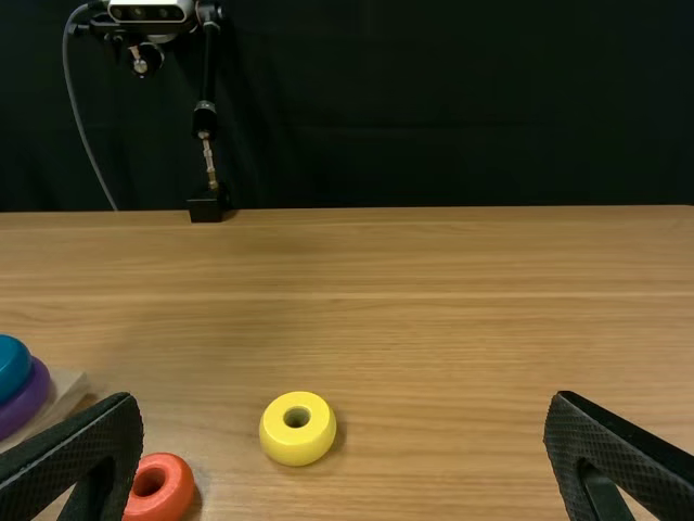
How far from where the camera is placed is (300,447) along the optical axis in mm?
250

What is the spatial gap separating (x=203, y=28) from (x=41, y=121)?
337 mm

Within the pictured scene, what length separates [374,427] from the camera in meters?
0.284

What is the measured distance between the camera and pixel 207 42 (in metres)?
0.614

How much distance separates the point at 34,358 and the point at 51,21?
605 millimetres

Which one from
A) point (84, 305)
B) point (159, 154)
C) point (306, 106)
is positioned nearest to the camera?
point (84, 305)

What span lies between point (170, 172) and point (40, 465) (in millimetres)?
740

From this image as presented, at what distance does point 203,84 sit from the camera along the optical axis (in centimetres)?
60.7

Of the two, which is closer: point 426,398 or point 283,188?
point 426,398

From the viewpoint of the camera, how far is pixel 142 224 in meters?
0.602

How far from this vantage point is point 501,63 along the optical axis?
2.035 ft

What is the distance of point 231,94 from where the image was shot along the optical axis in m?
0.681

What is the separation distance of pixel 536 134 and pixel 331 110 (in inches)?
12.91

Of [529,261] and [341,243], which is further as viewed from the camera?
[341,243]

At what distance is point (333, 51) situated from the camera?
2.087ft

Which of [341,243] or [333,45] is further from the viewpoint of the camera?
[333,45]

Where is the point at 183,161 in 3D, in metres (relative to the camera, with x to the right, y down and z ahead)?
(-0.270, -0.175, 0.724)

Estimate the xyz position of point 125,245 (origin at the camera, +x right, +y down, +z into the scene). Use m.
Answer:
(-0.279, -0.022, 0.543)

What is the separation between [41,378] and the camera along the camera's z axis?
0.282m

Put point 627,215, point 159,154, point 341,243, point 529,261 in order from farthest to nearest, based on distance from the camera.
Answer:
point 159,154 → point 627,215 → point 341,243 → point 529,261

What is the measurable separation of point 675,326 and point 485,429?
8.75 inches

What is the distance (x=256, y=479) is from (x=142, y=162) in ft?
2.103

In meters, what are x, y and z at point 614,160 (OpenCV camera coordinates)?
(0.442, -0.165, 0.672)
